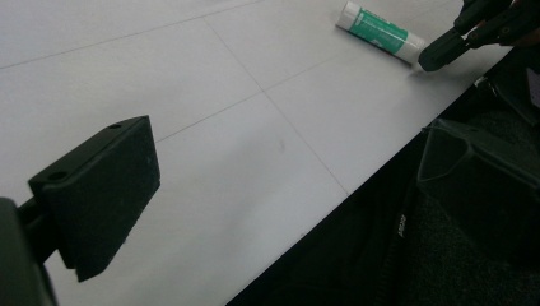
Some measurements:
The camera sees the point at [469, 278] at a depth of 19.5 cm.
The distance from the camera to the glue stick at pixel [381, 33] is 28.0 cm.
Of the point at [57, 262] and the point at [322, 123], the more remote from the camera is the point at [322, 123].
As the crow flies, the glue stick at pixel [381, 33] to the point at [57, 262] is 31.5 cm.
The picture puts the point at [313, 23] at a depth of 28.6 cm.
